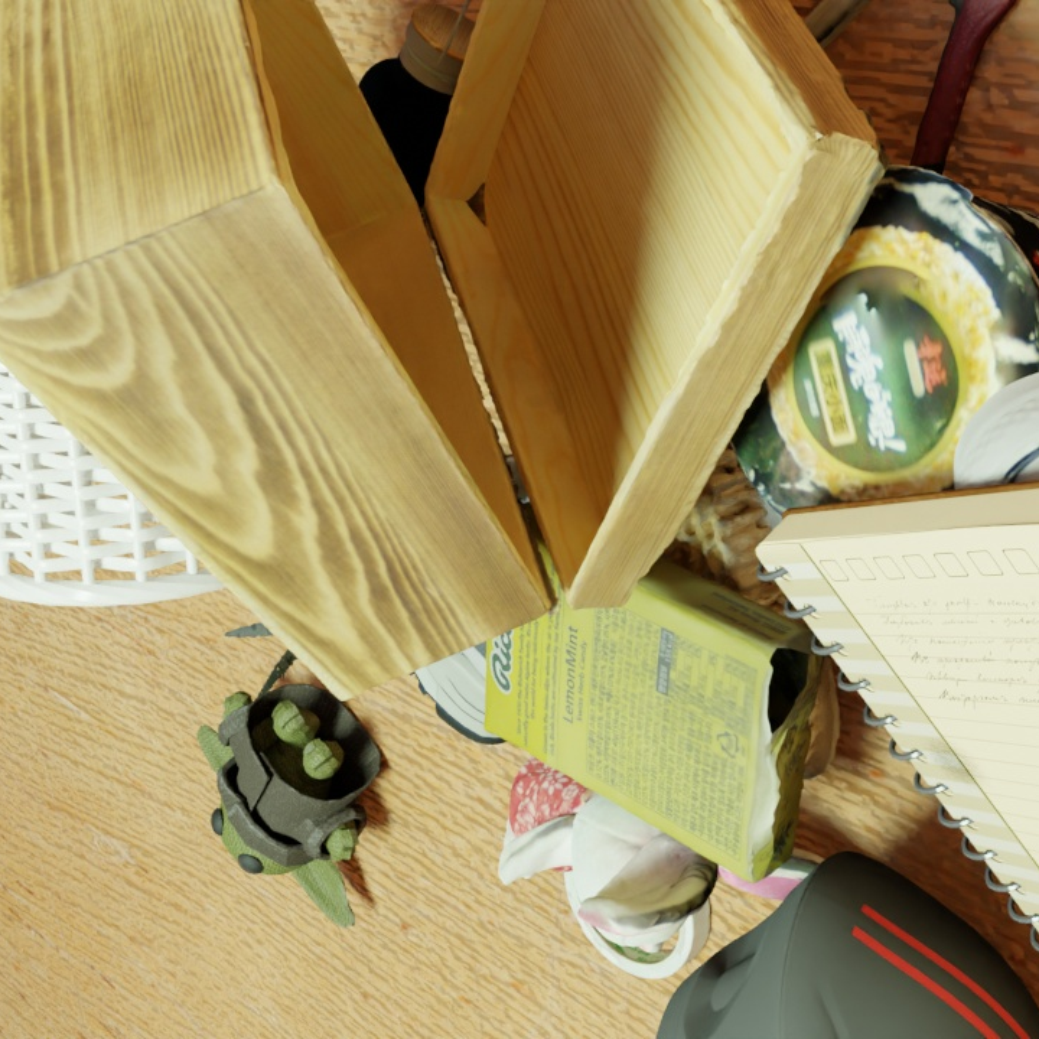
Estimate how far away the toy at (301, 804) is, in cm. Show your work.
Edges: (325, 691), (327, 916)
True size ≈ 15.2 cm
Size in pixels = √((327 − 325)² + (916 − 691)²) = 225 px
Focal length ≈ 1320 px
Depth = focal length × true size / size in pixels = 1320 × 15.2 / 225 = 89.2 cm
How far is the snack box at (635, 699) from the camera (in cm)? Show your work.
Edges: (484, 646), (794, 829)
True size ≈ 16.3 cm
Size in pixels = √((794 − 484)² + (829 − 646)²) = 360 px
Depth = focal length × true size / size in pixels = 1320 × 16.3 / 360 = 59.8 cm
